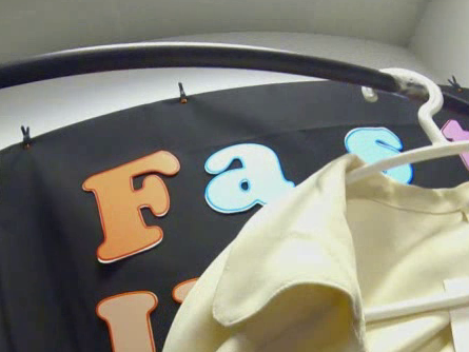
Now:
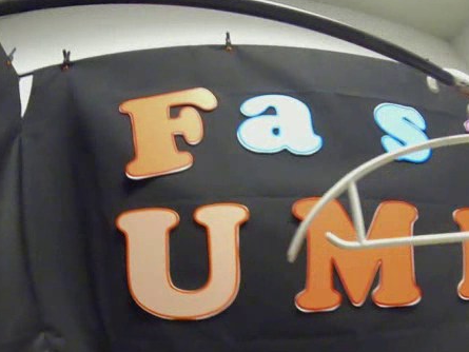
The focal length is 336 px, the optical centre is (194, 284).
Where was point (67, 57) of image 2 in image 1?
[27, 134]
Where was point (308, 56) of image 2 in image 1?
[265, 94]
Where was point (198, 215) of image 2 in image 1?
[176, 293]
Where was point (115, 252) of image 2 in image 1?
[100, 339]
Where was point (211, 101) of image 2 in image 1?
[173, 164]
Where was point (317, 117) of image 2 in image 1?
[286, 161]
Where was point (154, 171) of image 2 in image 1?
[125, 252]
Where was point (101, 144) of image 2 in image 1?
[71, 228]
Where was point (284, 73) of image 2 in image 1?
[243, 118]
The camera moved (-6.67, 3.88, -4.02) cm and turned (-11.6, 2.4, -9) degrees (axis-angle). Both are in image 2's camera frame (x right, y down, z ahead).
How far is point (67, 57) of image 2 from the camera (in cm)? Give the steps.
Same point in image 1: (27, 134)
Lens distortion: too large to triangulate
Depth ≈ 85.9 cm
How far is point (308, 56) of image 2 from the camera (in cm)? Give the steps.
Same point in image 1: (265, 94)
Lens distortion: too large to triangulate
Depth ≈ 79.8 cm
